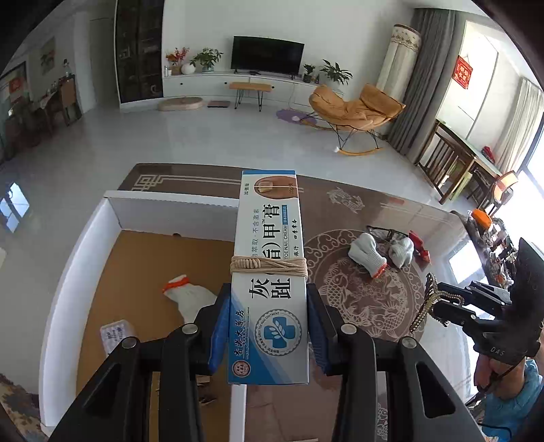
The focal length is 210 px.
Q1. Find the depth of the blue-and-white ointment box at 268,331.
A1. approx. 0.10 meters

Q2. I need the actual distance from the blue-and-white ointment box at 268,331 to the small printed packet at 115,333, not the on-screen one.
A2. approx. 0.30 meters

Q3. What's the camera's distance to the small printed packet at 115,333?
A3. approx. 0.24 meters

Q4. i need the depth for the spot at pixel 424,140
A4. approx. 1.81 meters

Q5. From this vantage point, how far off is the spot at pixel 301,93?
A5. approx. 2.17 meters

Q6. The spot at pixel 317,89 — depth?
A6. approx. 1.66 meters

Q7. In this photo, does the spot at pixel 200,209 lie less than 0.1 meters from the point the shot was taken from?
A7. no

